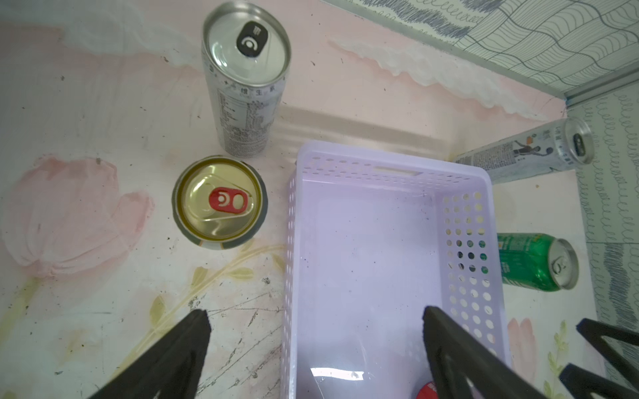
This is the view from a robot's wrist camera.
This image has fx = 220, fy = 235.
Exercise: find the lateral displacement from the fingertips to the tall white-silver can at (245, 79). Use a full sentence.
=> Measured sideways from the fingers, the position of the tall white-silver can at (245, 79) is 4.3cm to the left.
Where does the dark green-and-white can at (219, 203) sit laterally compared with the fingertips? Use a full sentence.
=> Laterally, the dark green-and-white can at (219, 203) lies away from the gripper tips by 6.4cm to the left.
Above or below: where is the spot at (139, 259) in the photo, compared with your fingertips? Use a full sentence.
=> The spot at (139, 259) appears above the fingertips in the photo.
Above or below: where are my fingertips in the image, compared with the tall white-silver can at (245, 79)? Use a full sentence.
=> The fingertips appear below the tall white-silver can at (245, 79) in the image.
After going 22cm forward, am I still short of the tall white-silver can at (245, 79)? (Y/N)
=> N
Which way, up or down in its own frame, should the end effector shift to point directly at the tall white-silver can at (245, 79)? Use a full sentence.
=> For pointing at the tall white-silver can at (245, 79), the required vertical shift in the end effector's frame is up.
